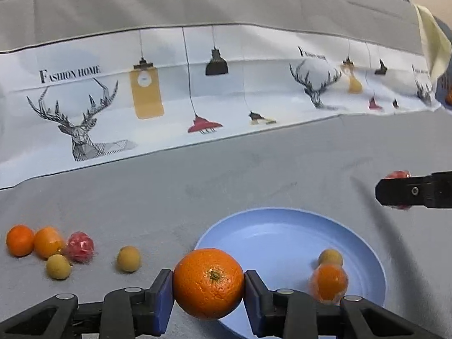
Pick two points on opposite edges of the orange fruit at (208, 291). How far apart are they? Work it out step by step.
Actual size ≈ 3.4 cm
Opposite edges: (208, 248), (208, 319)
Apparent size = 319 − 248 = 71 px
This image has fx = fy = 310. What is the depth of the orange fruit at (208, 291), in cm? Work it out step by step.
Distance from the camera = focal length × actual size / apparent size = 310 × 3.4 / 71 = 14.8 cm
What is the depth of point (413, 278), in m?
0.30
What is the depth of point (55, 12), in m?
0.49
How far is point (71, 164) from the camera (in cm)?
51.5
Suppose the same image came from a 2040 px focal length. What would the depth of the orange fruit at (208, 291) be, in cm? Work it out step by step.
Distance from the camera = focal length × actual size / apparent size = 2040 × 3.4 / 71 = 97.7 cm
